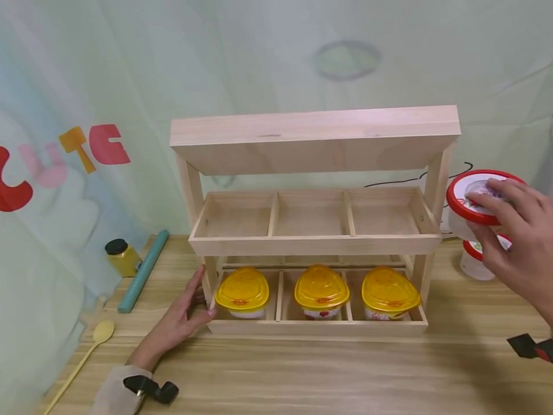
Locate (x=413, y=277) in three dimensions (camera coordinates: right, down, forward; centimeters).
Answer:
(26.9, 15.1, 54.4)

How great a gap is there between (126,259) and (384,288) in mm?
544

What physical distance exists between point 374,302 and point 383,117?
32.5 cm

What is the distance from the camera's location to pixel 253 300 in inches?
19.26

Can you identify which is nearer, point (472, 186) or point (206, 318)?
point (472, 186)

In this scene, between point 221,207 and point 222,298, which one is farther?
point 221,207

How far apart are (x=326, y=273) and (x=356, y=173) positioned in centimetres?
26.7

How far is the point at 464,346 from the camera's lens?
18.60 inches

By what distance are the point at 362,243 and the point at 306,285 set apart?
139mm

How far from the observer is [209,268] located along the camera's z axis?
547mm

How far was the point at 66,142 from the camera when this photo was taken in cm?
51.2

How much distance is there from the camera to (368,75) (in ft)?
1.598

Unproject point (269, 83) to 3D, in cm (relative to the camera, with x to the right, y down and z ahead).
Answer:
(-1.1, -24.3, 49.6)

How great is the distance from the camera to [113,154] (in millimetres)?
605

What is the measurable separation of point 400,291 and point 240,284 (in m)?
0.278

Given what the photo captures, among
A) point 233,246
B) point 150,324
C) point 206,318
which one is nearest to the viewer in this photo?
point 233,246

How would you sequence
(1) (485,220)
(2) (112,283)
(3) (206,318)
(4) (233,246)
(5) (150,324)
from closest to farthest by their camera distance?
(1) (485,220) → (4) (233,246) → (3) (206,318) → (5) (150,324) → (2) (112,283)

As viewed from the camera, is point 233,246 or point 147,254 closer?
point 233,246

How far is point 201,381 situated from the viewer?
1.566ft

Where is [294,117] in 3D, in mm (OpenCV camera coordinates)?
(25, -139, 389)

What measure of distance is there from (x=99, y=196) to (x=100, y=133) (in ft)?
0.467

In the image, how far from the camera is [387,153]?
43.4 centimetres

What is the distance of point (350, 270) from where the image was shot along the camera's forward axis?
0.583 m
